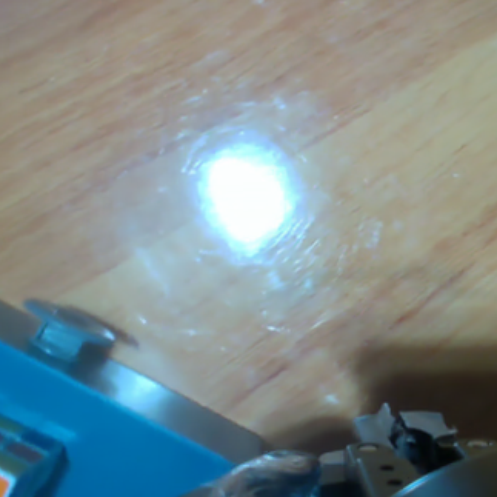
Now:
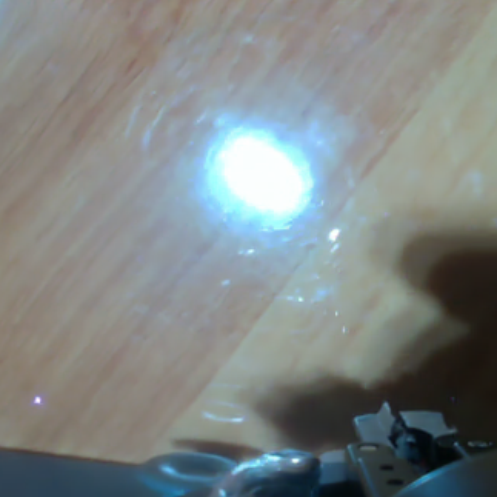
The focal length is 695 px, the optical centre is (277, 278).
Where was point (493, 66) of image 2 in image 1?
[438, 100]
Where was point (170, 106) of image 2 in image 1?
[172, 29]
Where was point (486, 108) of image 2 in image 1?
[422, 130]
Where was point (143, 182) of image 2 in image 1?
[126, 81]
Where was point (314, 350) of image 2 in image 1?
[213, 271]
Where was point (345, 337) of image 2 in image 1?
[242, 271]
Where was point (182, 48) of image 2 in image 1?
out of view
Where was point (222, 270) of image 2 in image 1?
[163, 177]
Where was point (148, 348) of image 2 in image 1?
[76, 218]
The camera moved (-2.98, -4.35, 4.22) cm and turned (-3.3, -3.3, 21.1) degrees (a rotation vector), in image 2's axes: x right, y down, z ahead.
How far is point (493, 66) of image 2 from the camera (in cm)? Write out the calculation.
In image 1: (438, 100)
Lens distortion: small
Without the rotation = (438, 100) rotated by (3.3, 3.3, -21.1) degrees = (398, 0)
Shift in x = 398 − 493 = -95 px
Pixels from centre = 398 − 277 = 121 px
Depth = (focal length × move right − pixels from centre × move ahead) ÷ shift = (695 × (-2.98) − 121 × 4.22) ÷ (-95) = (-2071.1 − 510.62) ÷ (-95) = -2581.72 ÷ (-95) = 27.2 cm
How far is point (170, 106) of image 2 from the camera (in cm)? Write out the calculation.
In image 1: (172, 29)
Lens distortion: small
Without the rotation = (172, 29) rotated by (3.3, 3.3, -21.1) degrees = (120, 35)
Shift in y = 35 − 106 = -71 px
Pixels from centre = 35 − 278 = -243 px
Depth = (focal length × move down − pixels from centre × move ahead) ÷ shift = (695 × (-4.35) − (-243) × 4.22) ÷ (-71) = (-3023.25 − (-1025.46)) ÷ (-71) = -1997.79 ÷ (-71) = 28.1 cm
